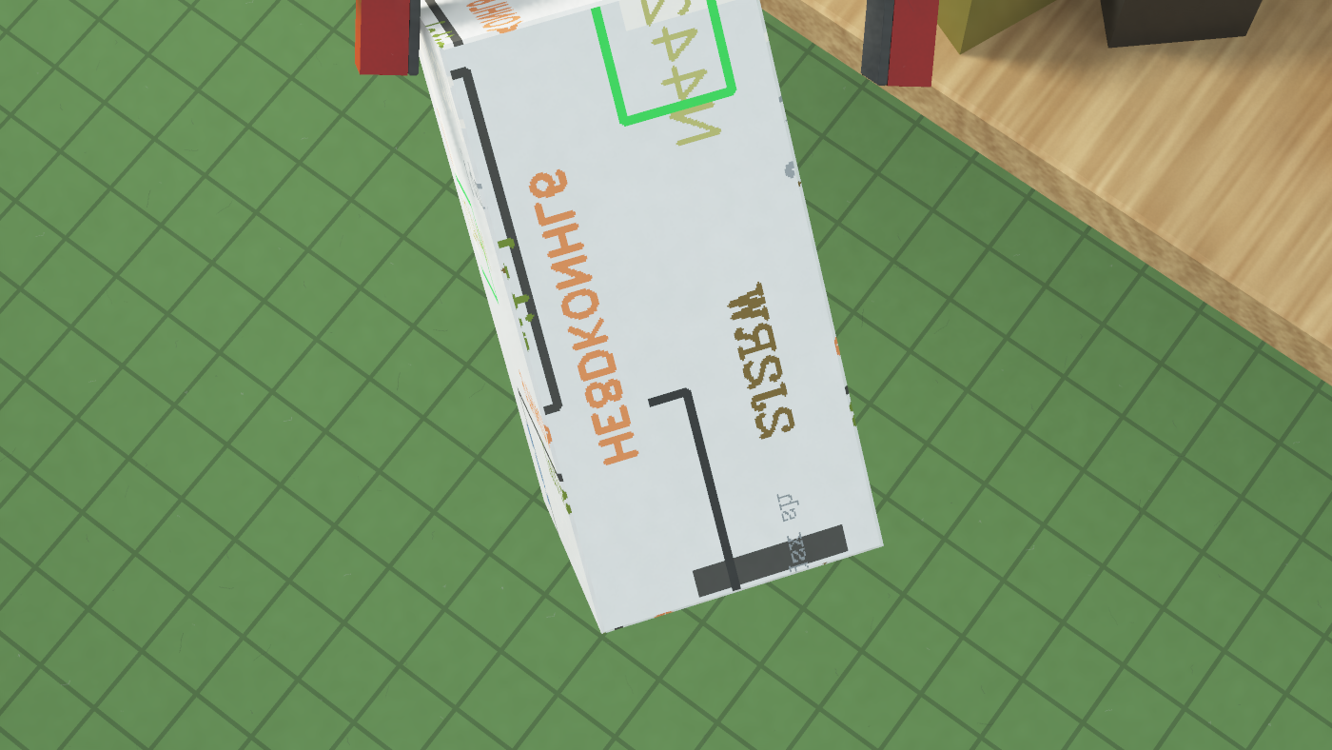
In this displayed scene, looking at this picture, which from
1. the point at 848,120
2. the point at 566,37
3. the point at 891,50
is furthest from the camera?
the point at 848,120

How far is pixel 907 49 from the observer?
0.498m

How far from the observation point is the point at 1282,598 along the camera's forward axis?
1.583m

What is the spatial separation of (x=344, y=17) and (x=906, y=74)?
128.4 centimetres

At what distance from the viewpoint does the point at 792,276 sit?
0.473 m

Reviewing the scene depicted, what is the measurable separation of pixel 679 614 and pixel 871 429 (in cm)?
18.4

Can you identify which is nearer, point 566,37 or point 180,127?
point 566,37

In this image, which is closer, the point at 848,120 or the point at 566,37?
the point at 566,37

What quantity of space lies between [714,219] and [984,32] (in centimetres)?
40.9

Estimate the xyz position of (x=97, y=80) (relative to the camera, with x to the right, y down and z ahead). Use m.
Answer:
(-0.413, -0.214, 1.722)

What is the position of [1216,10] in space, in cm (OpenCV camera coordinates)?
(19.4, -12.8, 83.5)

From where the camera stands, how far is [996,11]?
2.754 feet

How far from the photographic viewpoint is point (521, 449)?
5.333 ft

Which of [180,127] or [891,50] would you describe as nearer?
[891,50]

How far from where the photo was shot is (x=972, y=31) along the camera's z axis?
84.3 centimetres

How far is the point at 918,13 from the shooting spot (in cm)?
49.6

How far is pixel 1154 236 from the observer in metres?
0.837

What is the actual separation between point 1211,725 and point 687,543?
1.143 m

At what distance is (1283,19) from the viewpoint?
0.859 meters

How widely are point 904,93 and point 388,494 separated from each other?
0.814 meters

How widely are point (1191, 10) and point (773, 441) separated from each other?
0.411 meters

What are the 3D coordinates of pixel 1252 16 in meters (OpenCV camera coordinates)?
(0.208, -0.127, 0.841)

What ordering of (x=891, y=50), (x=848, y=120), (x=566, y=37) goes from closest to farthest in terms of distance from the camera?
(x=566, y=37) < (x=891, y=50) < (x=848, y=120)
